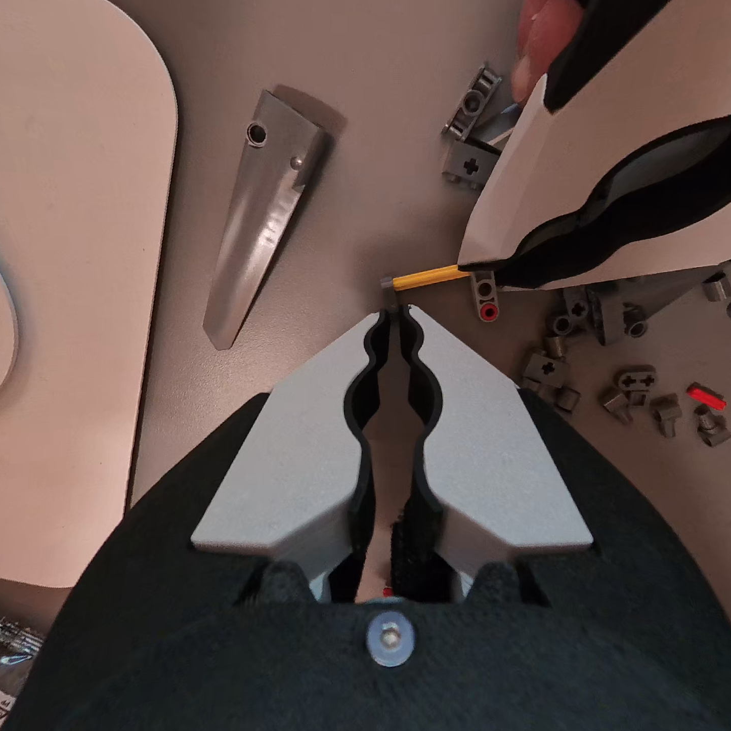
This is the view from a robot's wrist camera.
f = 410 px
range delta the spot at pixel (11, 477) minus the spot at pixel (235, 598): 4.6 in
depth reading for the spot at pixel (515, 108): 5.0 in
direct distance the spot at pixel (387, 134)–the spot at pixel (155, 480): 6.4 in
